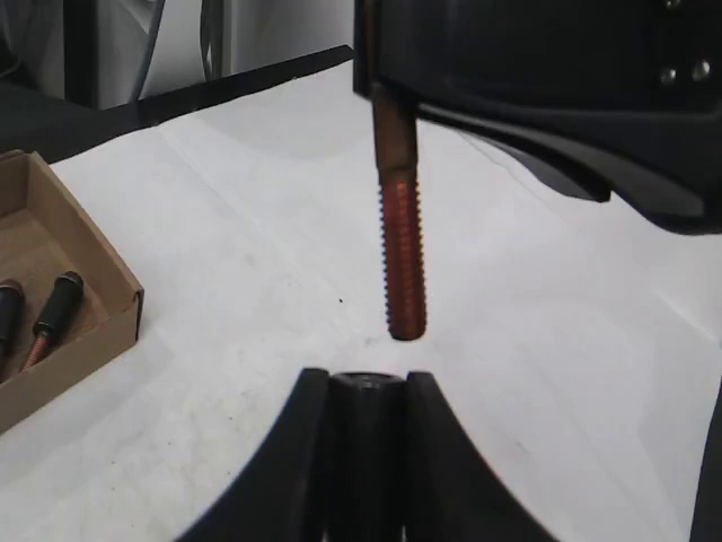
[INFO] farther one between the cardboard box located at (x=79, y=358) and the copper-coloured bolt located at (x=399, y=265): The cardboard box
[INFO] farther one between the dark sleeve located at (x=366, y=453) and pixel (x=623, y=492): Pixel (x=623, y=492)
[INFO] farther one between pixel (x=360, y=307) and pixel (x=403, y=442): Pixel (x=360, y=307)
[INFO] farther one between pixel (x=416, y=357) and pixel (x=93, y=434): Pixel (x=416, y=357)
